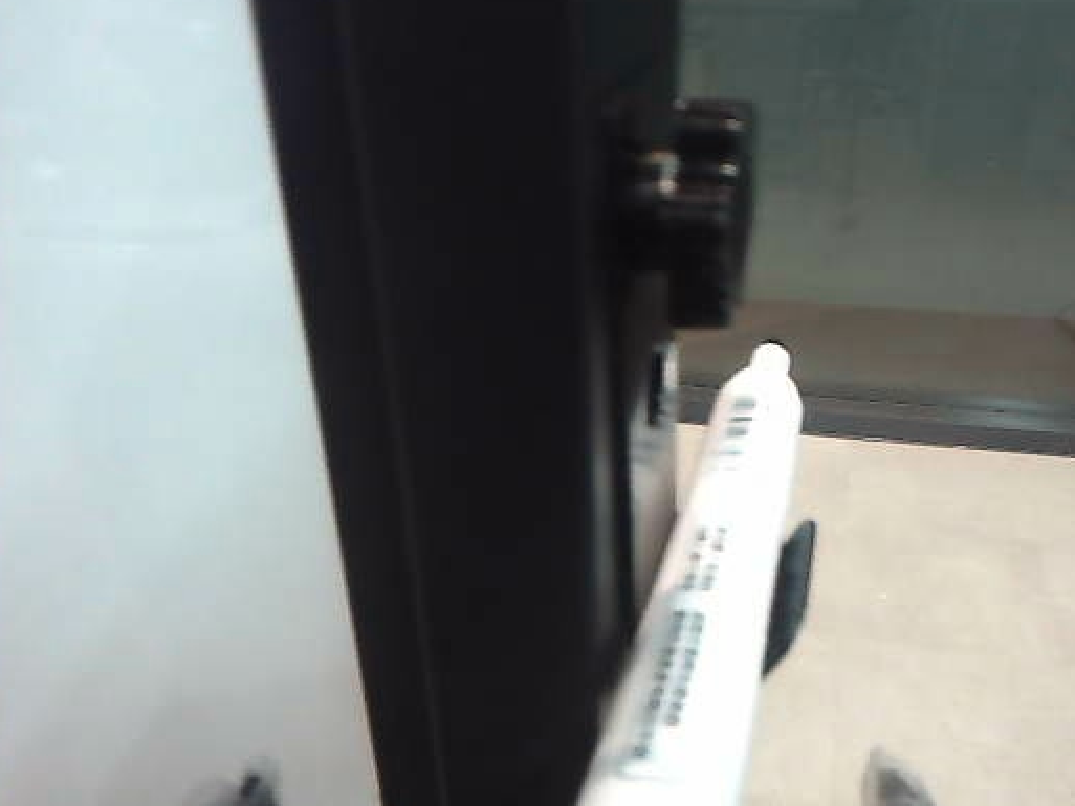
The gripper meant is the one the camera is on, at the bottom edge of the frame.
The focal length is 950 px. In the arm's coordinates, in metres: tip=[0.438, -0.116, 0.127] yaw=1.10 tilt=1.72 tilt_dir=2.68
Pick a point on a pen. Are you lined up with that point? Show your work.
Pen: pixel (694, 629)
Spot straight below the gripper: (574, 788)
Offset right in the picture ≈ 0.012 m
Offset up in the picture ≈ 0.013 m
Picture right, in the arm's axes = (cos(yaw), sin(yaw)) = (cos(1.10), sin(1.10)) = (0.454, 0.891)
Picture up, in the arm's axes = (-sin(yaw), cos(yaw)) = (-0.891, 0.454)
Move = offset right × picture right + offset up × picture up = 0.012 × (0.454, 0.891) + 0.013 × (-0.891, 0.454) = (-0.006, 0.017) m
New position = tip + move = (0.438, -0.116) + (-0.006, 0.017) = (0.432, -0.099) m
Distance to move = √((-0.006)² + 0.017²) = 0.018 m
Lined up (within 0.02 m)? 0.018 < 0.02, so yes
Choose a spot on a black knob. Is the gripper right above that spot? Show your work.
Black knob: pixel (686, 191)
Spot straight below the gripper: (574, 788)
Offset right in the picture ≈ 0.010 m
Offset up in the picture ≈ 0.012 m
Picture right, in the arm's axes = (cos(yaw), sin(yaw)) = (cos(1.10), sin(1.10)) = (0.454, 0.891)
Picture up, in the arm's axes = (-sin(yaw), cos(yaw)) = (-0.891, 0.454)
Move = offset right × picture right + offset up × picture up = 0.010 × (0.454, 0.891) + 0.012 × (-0.891, 0.454) = (-0.006, 0.014) m
New position = tip + move = (0.438, -0.116) + (-0.006, 0.014) = (0.432, -0.102) m
Distance to move = √((-0.006)² + 0.014²) = 0.015 m
Lined up (within 0.02 m)? 0.015 < 0.02, so yes
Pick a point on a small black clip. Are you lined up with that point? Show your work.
Small black clip: pixel (786, 599)
Spot straight below the gripper: (574, 788)
Offset right in the picture ≈ 0.023 m
Offset up in the picture ≈ 0.025 m
Picture right, in the arm's axes = (cos(yaw), sin(yaw)) = (cos(1.10), sin(1.10)) = (0.454, 0.891)
Picture up, in the arm's axes = (-sin(yaw), cos(yaw)) = (-0.891, 0.454)
Move = offset right × picture right + offset up × picture up = 0.023 × (0.454, 0.891) + 0.025 × (-0.891, 0.454) = (-0.012, 0.032) m
New position = tip + move = (0.438, -0.116) + (-0.012, 0.032) = (0.426, -0.084) m
Distance to move = √((-0.012)² + 0.032²) = 0.034 m
Lined up (within 0.02 m)? 0.034 ≥ 0.02, so no
